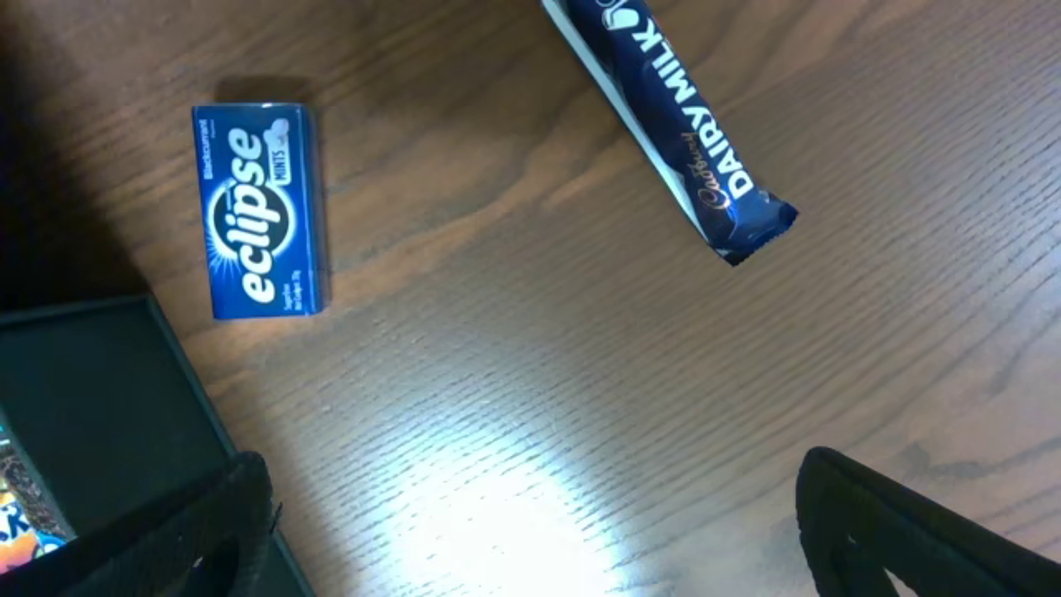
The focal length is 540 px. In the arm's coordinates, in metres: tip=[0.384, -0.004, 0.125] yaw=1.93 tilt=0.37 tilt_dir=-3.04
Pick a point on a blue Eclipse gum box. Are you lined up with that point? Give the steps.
Blue Eclipse gum box: pixel (256, 138)
Going straight down, the gripper lands at: (496, 354)
Offset right in the picture ≈ -0.086 m
Offset up in the picture ≈ 0.084 m
Picture right, in the arm's axes = (cos(yaw), sin(yaw)) = (cos(1.93), sin(1.93)) = (-0.352, 0.936)
Picture up, in the arm's axes = (-sin(yaw), cos(yaw)) = (-0.936, -0.352)
Move = offset right × picture right + offset up × picture up = -0.086 × (-0.352, 0.936) + 0.084 × (-0.936, -0.352) = (-0.048, -0.110) m
New position = tip + move = (0.384, -0.004) + (-0.048, -0.110) = (0.336, -0.114) m
Length of the move = √((-0.048)² + (-0.110)²) = 0.120 m
Lined up (within 0.02 m)? 0.120 ≥ 0.02, so no
